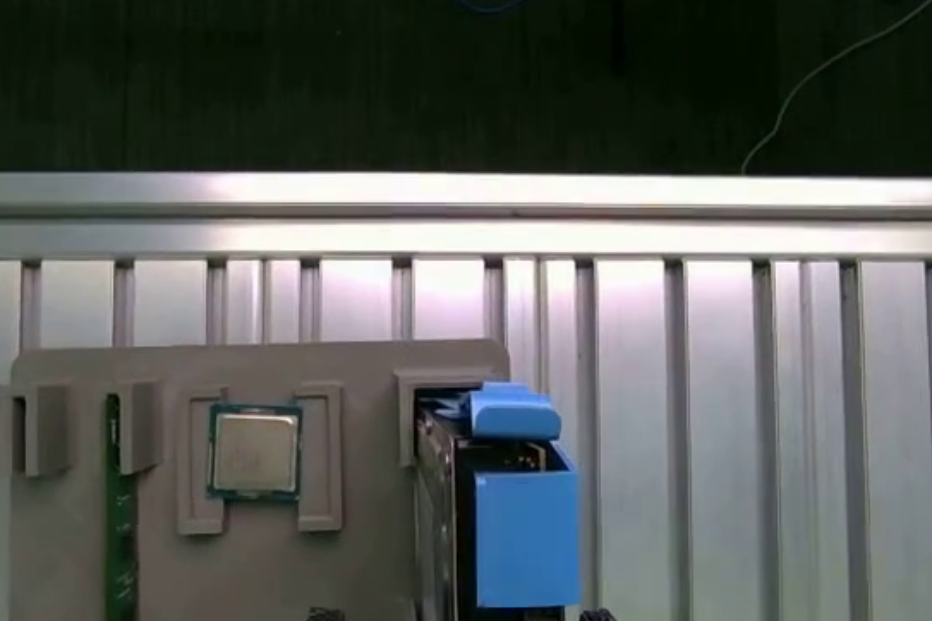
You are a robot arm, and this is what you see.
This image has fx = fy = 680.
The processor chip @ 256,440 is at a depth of twenty-seven centimetres.
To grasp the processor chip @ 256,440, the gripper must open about three centimetres.
